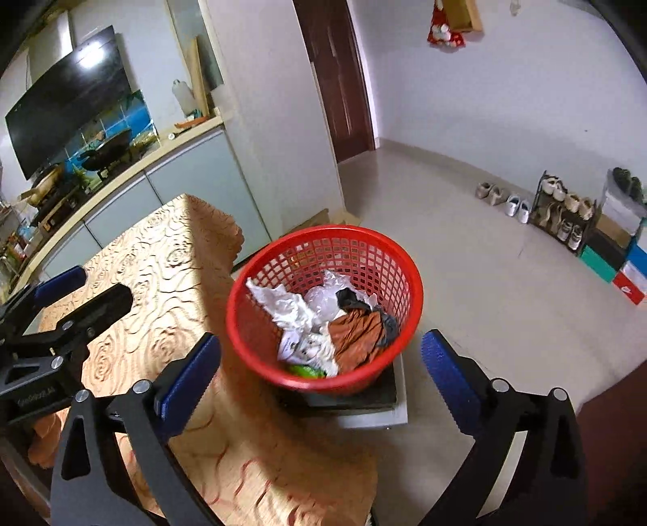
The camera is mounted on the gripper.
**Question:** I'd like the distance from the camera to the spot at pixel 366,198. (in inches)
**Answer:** It's roughly 60.8 inches from the lens.

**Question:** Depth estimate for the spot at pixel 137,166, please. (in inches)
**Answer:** I'd estimate 28.9 inches.

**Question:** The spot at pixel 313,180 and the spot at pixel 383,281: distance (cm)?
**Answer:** About 75.3 centimeters.

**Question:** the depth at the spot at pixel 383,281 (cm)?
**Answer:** 31.4 centimeters or so.

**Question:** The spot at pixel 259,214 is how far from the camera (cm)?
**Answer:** It's about 120.8 centimeters away.

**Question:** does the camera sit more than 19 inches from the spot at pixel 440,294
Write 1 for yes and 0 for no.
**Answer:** 1

